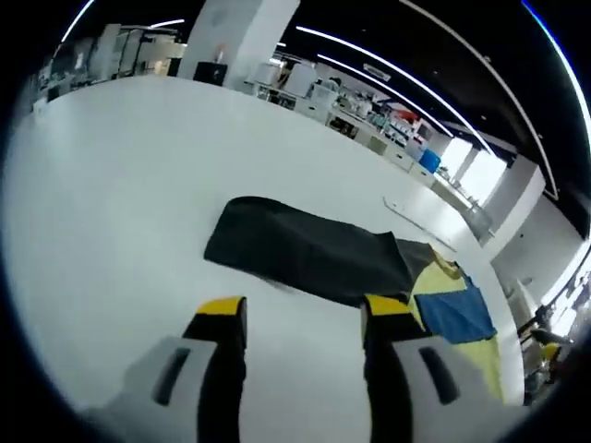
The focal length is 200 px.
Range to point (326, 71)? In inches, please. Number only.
180.0
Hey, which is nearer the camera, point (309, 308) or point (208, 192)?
point (309, 308)
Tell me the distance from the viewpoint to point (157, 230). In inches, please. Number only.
5.8
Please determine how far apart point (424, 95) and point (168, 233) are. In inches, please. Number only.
254.3
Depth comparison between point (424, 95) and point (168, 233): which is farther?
point (424, 95)
